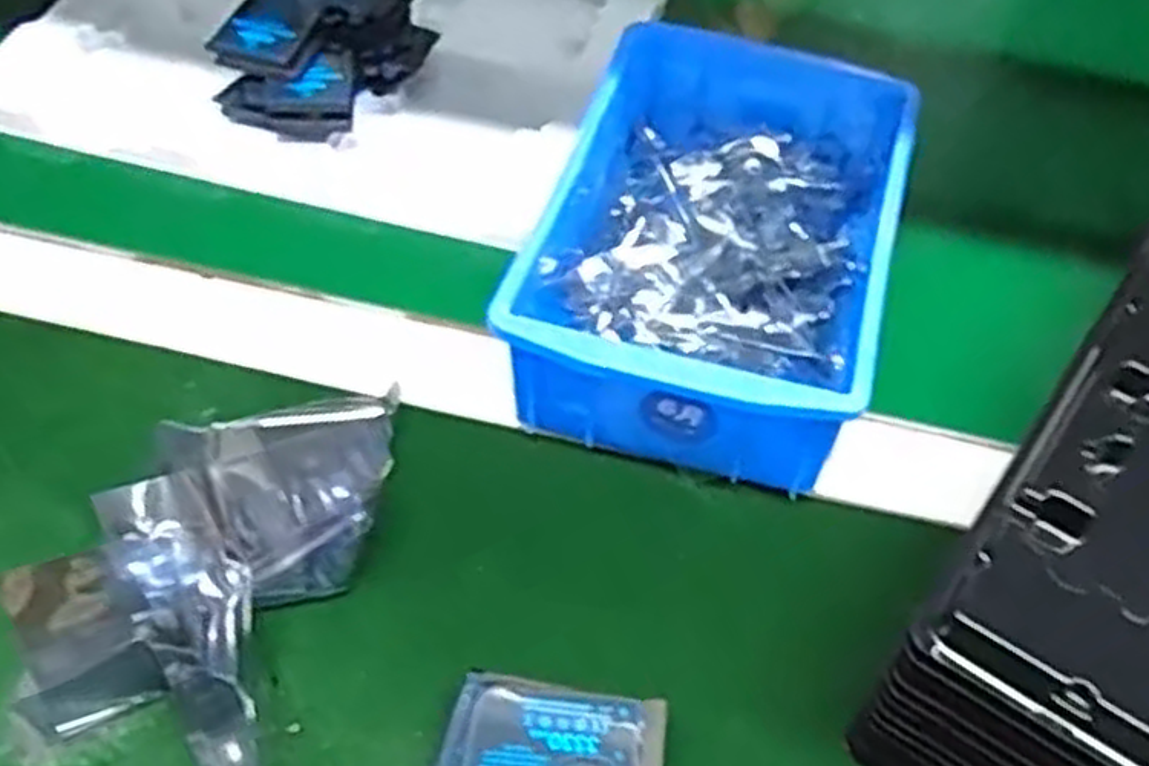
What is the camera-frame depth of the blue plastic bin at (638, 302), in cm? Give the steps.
Edge pixels: (759, 42), (653, 463)
Actual size across the view ~ 17.6 cm
Size in the image = sqrt((759 - 653)**2 + (463 - 42)**2) = 434 px
Focal length ~ 1040 px
Distance from the camera = focal length * actual size / size in the image = 1040 * 17.6 / 434 = 42.2 cm
